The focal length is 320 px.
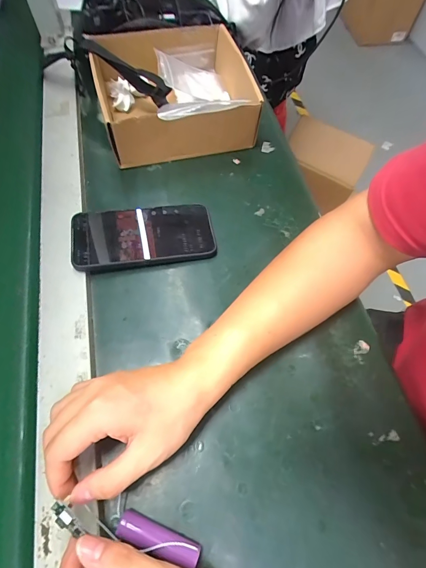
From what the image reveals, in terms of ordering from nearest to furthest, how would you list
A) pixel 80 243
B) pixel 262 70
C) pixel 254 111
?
pixel 80 243, pixel 254 111, pixel 262 70

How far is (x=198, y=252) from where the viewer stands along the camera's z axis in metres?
0.38

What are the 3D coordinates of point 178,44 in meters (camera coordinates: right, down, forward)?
(-0.053, -0.364, 0.491)

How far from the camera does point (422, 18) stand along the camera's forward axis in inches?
69.27

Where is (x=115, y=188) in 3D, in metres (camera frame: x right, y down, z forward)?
(-0.128, -0.126, 0.426)

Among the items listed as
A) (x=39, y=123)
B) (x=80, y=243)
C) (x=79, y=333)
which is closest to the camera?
(x=79, y=333)

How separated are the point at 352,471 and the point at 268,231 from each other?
268 millimetres

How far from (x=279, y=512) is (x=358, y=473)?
80 mm

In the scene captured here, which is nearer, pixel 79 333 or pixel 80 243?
pixel 79 333

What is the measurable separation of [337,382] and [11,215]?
1.389ft

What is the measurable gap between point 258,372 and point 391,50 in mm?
2018

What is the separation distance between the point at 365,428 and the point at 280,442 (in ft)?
0.28

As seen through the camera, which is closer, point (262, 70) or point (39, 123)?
point (39, 123)

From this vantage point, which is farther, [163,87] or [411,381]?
[163,87]

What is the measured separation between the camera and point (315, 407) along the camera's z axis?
314 millimetres

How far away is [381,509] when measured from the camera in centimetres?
27.9

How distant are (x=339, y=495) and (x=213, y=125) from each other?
0.44 metres

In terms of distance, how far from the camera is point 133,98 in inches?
18.89

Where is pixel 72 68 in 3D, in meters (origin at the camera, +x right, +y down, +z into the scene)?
(-0.215, -0.330, 0.495)

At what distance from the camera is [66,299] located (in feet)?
1.13

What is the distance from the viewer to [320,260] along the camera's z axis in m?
0.31

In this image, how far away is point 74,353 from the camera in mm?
319

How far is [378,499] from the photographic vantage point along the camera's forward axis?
0.28m
